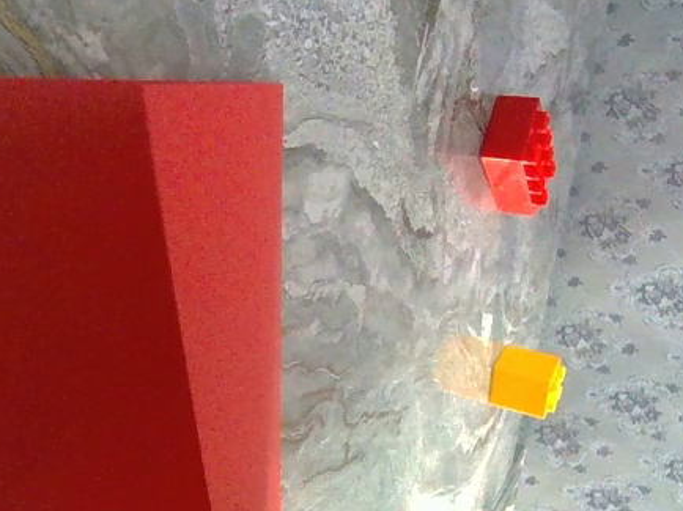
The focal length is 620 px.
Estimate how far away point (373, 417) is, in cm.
23.8
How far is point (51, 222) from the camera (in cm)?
8.0
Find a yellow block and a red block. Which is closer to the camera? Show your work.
Yellow block: pixel (527, 378), depth ≈ 41.1 cm
Red block: pixel (516, 151), depth ≈ 27.4 cm
Compare the depths: 27.4 < 41.1
Closer: red block
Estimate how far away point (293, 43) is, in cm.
13.8
